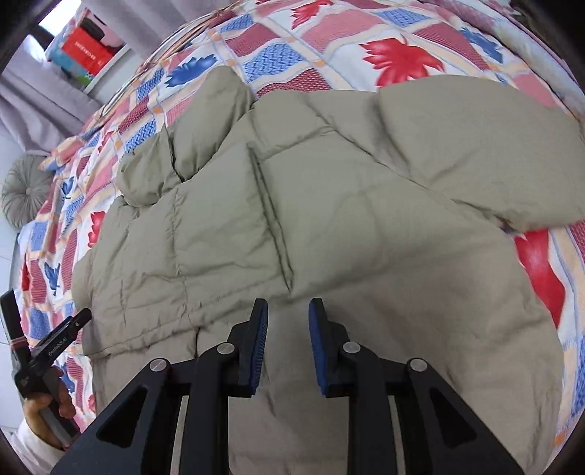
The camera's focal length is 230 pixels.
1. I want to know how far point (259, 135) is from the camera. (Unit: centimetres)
19.5 cm
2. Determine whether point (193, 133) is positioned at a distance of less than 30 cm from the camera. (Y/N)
Y
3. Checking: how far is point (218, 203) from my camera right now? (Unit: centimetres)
18.3 cm
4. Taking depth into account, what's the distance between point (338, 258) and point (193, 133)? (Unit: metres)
0.203 m
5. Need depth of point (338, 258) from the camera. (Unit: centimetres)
14.4 cm
